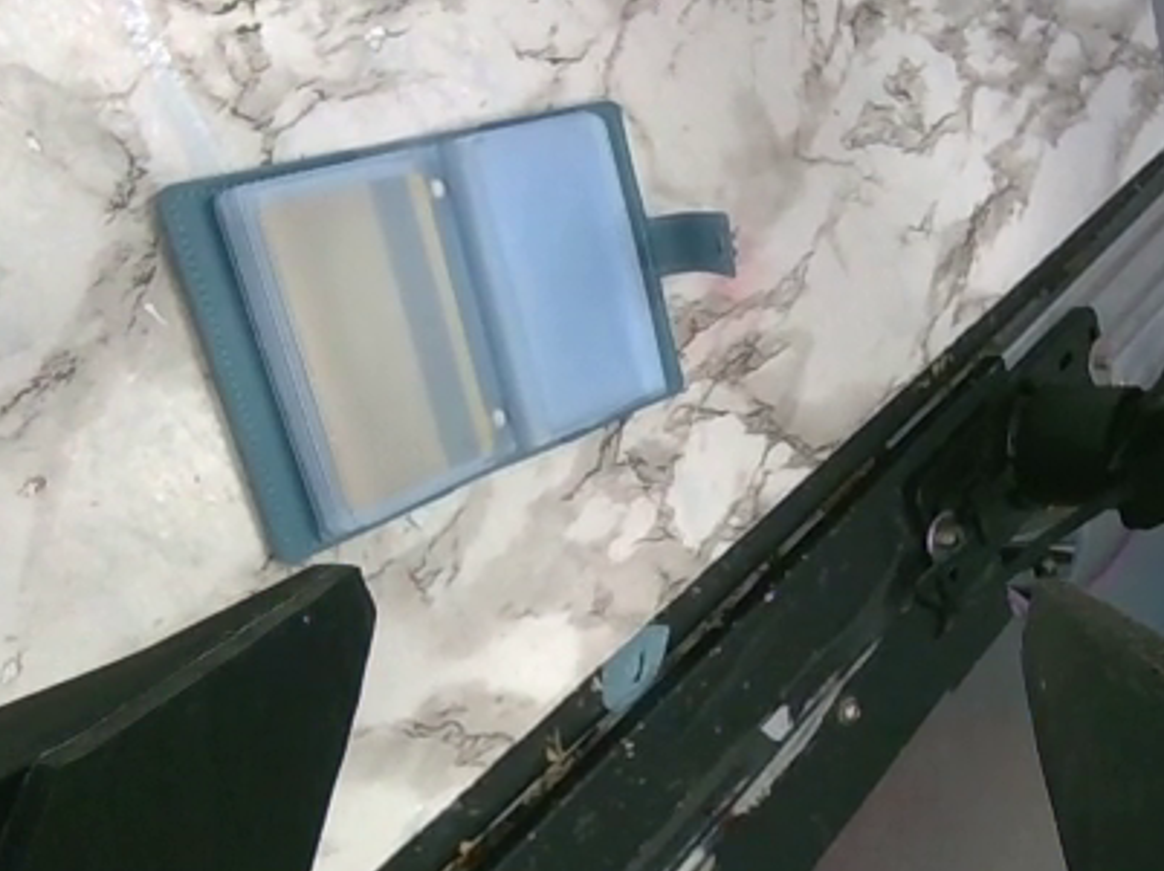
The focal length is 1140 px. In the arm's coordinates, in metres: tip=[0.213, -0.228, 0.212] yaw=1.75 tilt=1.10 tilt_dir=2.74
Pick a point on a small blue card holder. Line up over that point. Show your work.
Small blue card holder: at (429, 308)
Where the gripper would land: (134, 527)
Error right in the picture ≈ 0.078 m
Error up in the picture ≈ 0.059 m
Picture right, in the arm's axes = (cos(yaw), sin(yaw)) = (cos(1.75), sin(1.75)) = (-0.178, 0.984)
Picture up, in the arm's axes = (-sin(yaw), cos(yaw)) = (-0.984, -0.178)
Move = error right × picture right + error up × picture up = 0.078 × (-0.178, 0.984) + 0.059 × (-0.984, -0.178) = (-0.072, 0.066) m
Target = tip + move = (0.213, -0.228) + (-0.072, 0.066) = (0.141, -0.162) m
Length of the move = √((-0.072)² + 0.066²) = 0.098 m
Lined up before the move (within 0.02 m)? 0.098 ≥ 0.02, so no
